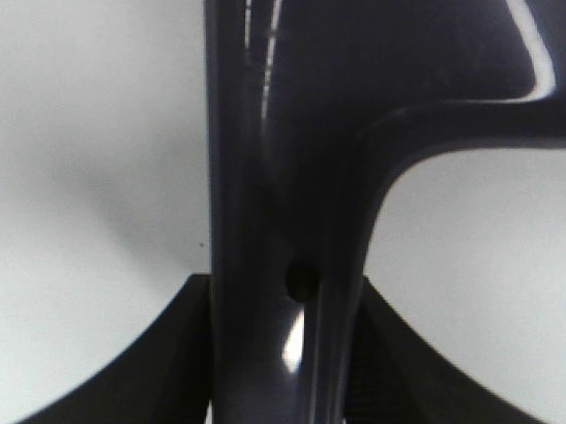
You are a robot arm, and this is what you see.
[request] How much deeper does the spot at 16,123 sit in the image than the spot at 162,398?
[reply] 5.1 centimetres.
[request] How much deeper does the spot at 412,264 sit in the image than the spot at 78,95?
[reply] 2.5 centimetres.
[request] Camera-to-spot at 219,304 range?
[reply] 12.5 centimetres.
